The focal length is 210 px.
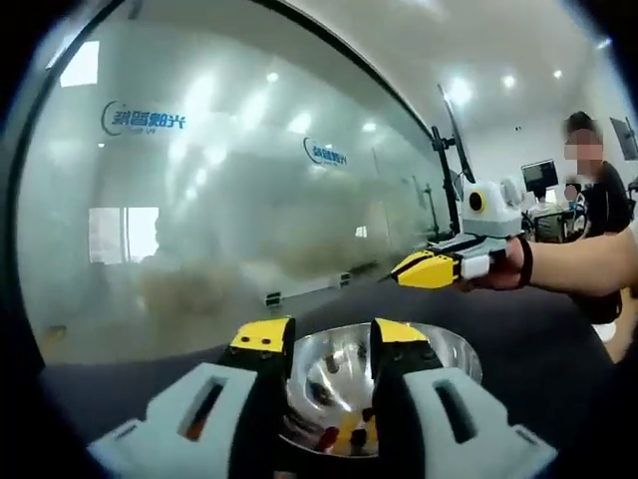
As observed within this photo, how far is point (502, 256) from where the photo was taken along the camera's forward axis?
0.556 feet

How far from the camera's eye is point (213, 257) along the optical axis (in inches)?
17.27

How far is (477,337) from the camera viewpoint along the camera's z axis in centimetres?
26.4

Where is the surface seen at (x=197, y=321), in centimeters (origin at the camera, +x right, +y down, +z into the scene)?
(-29.0, 20.3, 38.2)

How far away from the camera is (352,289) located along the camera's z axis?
2.761ft

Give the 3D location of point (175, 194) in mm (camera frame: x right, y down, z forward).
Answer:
(-331, -84, 374)

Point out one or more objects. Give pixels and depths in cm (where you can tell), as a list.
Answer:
- bowl [449,355]: 15.9 cm
- glass wall [229,200]

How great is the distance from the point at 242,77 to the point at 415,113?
220.9 cm

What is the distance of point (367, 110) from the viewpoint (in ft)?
3.78

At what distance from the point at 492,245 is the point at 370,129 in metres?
1.16

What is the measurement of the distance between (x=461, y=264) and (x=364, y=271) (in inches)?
31.28

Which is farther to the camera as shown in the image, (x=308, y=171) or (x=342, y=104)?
(x=342, y=104)

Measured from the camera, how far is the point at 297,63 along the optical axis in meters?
0.72

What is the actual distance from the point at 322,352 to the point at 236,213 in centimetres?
41.0

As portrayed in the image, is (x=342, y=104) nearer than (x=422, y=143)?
Yes

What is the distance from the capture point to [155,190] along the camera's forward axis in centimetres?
33.5

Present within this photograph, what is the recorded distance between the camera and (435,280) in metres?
0.17

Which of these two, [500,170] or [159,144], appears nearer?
[159,144]
